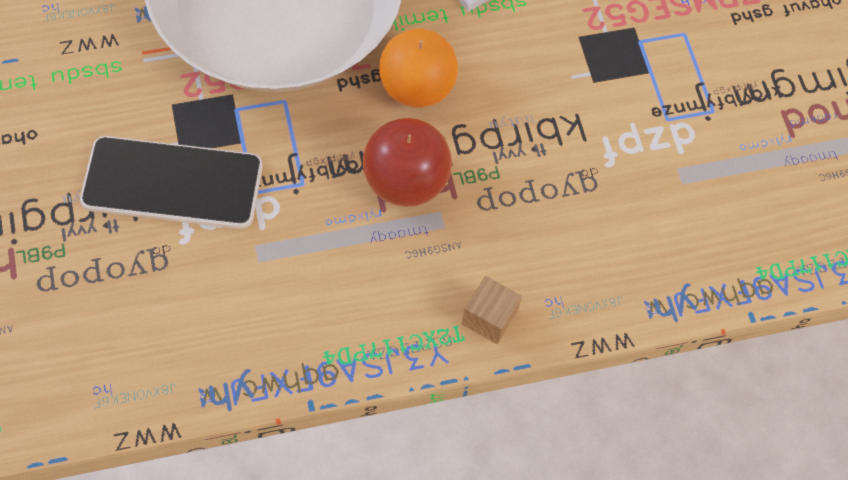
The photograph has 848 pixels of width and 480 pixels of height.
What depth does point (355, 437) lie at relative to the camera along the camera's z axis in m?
2.028

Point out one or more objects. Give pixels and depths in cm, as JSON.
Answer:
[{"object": "phone", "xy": [172, 182], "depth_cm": 121.4}]

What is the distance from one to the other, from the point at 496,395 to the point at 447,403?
7.5cm

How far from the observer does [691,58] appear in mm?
1308

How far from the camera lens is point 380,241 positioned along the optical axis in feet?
3.962

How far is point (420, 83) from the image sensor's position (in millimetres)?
1218

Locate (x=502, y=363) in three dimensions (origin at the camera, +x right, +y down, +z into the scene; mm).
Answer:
(67, 105, 1163)

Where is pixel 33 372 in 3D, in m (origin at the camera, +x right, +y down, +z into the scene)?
(-0.324, 0.110, 1.139)

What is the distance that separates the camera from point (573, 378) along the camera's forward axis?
2.085 metres

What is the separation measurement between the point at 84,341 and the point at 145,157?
0.177 metres

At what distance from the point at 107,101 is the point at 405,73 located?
27.7cm

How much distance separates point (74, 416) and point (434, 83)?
16.59 inches

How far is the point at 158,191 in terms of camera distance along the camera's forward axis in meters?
1.209

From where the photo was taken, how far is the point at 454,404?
6.751 ft

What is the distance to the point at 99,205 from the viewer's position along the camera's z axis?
1200 mm

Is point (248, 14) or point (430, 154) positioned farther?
point (248, 14)

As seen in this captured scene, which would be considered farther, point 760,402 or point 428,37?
point 760,402

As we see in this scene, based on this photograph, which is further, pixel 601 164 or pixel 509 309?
pixel 601 164
